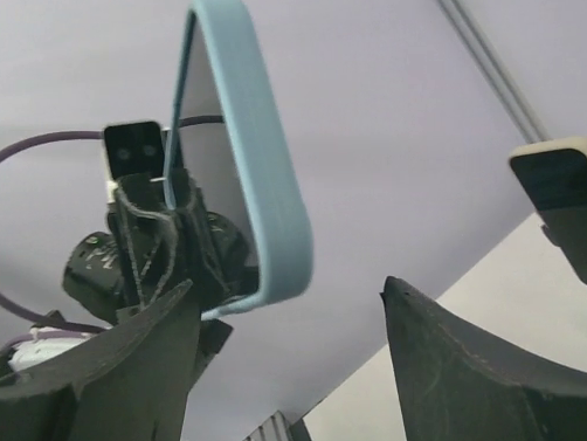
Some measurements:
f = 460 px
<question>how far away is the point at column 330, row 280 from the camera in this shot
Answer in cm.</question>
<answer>~85.8cm</answer>
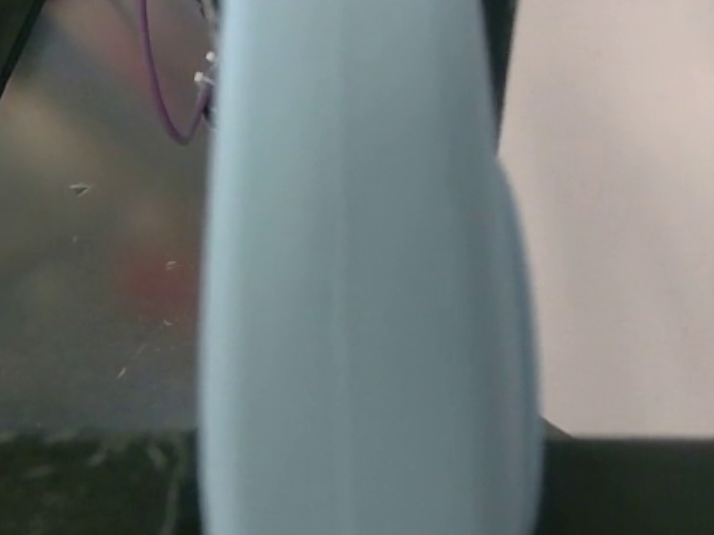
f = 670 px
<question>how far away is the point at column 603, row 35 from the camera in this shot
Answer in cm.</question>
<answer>~46.4cm</answer>
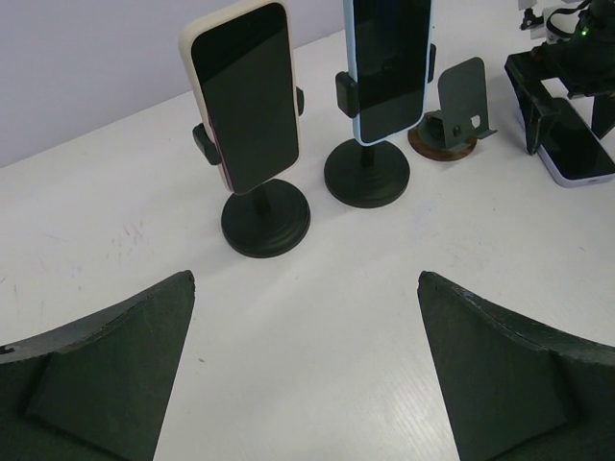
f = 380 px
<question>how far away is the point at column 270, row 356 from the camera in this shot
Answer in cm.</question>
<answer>~39.0cm</answer>
